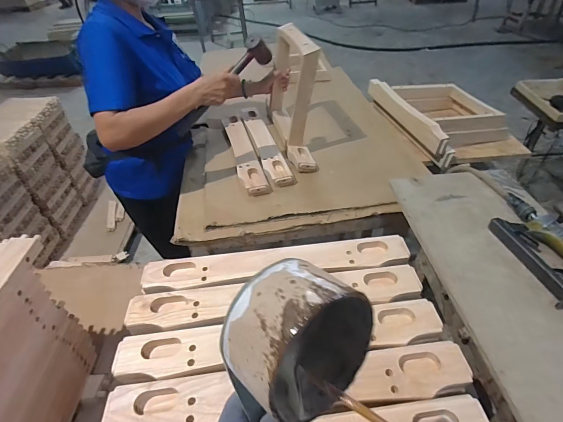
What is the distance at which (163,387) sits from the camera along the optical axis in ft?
1.530

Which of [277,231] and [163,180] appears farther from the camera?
[163,180]

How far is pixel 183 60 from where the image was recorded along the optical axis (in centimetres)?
108.5

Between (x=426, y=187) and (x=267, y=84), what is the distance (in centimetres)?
78.4

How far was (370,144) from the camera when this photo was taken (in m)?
1.149

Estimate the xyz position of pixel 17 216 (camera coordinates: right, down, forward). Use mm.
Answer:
(-1327, 28, 1721)

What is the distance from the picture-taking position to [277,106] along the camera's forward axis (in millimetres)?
1308

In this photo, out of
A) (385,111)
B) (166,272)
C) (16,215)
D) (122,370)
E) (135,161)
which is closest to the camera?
(122,370)

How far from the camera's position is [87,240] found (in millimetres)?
2040

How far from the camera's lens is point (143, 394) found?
0.470m

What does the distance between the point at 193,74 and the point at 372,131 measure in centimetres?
67.2

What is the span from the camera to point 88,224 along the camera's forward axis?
2171 mm

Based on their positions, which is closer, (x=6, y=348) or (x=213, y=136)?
(x=6, y=348)

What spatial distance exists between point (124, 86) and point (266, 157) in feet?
1.395

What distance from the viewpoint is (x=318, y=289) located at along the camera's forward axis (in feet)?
0.581

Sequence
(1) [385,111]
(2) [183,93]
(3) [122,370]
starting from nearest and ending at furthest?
1. (3) [122,370]
2. (2) [183,93]
3. (1) [385,111]

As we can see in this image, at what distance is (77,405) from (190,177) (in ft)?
2.069

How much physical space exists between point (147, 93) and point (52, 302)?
1.898ft

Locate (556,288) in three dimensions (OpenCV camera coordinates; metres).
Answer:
(0.429, 0.121, 0.502)

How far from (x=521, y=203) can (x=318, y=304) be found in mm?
647

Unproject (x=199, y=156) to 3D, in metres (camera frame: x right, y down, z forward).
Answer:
(-0.279, -0.188, 1.150)

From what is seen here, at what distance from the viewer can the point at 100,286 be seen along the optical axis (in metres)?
0.886

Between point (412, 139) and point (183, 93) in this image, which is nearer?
point (183, 93)
